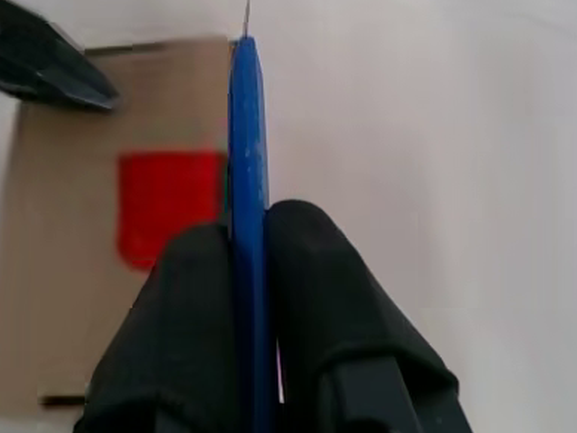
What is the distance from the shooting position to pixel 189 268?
0.244ft

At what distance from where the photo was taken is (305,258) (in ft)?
0.247

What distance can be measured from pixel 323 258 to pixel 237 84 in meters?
0.050

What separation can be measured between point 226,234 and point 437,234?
7.64 inches

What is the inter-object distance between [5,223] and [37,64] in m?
0.060

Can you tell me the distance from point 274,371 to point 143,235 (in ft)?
0.442

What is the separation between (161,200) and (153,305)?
0.457 ft

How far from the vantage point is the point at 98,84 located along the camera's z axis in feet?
0.704

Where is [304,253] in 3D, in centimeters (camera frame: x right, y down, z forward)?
(0.2, 0.5, 7.6)

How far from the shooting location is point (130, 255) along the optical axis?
0.197 meters

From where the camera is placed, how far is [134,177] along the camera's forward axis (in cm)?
20.8

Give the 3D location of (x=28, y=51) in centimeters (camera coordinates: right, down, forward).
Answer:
(-9.4, -6.0, 20.0)

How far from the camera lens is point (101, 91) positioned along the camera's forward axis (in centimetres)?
21.5

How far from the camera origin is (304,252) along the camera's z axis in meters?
0.076

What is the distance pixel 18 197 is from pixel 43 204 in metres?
0.012

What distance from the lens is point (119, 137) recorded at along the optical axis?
21.6 centimetres

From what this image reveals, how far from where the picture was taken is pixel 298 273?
7.3cm

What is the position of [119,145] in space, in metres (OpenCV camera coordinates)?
(-0.063, -0.027, 0.214)
